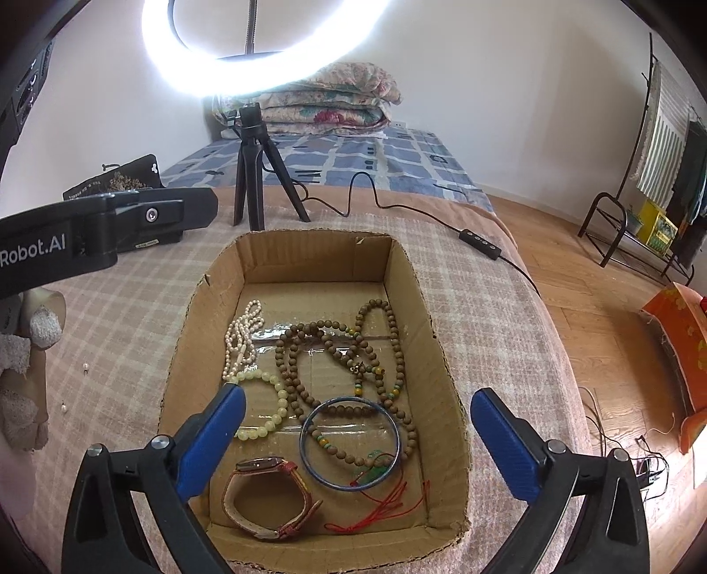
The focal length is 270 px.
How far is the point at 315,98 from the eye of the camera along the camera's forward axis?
31.29 inches

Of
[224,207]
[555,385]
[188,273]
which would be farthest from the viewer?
[224,207]

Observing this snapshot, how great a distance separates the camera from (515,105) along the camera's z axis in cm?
101.9

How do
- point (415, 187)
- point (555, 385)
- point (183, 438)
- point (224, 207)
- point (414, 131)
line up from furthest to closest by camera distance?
point (414, 131), point (415, 187), point (224, 207), point (555, 385), point (183, 438)

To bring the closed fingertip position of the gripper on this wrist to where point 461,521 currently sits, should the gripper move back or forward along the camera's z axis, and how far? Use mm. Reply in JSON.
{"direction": "back", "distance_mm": 31}

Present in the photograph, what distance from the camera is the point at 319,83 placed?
28.69 inches

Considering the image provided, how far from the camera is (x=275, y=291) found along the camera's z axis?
0.903ft

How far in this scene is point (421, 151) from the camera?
857 millimetres

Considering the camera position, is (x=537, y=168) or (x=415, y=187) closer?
(x=415, y=187)

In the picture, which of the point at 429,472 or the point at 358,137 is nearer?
the point at 429,472

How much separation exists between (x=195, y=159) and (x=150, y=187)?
0.649 metres

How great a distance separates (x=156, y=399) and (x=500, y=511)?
0.994 ft

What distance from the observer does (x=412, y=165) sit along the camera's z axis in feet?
2.305

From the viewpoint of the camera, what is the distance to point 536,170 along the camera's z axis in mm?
1278

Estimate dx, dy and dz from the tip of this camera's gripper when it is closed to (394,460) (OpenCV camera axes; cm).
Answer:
(2.5, 6.7, 3.1)

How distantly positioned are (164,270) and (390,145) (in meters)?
0.859

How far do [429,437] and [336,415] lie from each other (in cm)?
7.1

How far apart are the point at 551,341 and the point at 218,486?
35.5 centimetres

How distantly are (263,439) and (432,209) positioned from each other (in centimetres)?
44.1

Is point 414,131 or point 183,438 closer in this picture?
point 183,438

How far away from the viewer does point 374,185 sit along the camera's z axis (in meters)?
0.546

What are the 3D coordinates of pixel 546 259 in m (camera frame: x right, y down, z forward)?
(0.889, -0.219, 1.025)

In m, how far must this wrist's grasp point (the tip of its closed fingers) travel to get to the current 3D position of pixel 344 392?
0.085

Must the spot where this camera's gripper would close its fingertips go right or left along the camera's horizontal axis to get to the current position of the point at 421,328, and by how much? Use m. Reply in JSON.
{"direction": "right", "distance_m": 0.048}

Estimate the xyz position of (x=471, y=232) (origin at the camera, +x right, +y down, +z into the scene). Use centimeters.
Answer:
(18.1, -11.6, 38.8)

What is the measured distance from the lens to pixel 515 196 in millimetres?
1445

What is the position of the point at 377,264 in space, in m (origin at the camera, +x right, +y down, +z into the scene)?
(0.022, -0.044, 0.280)
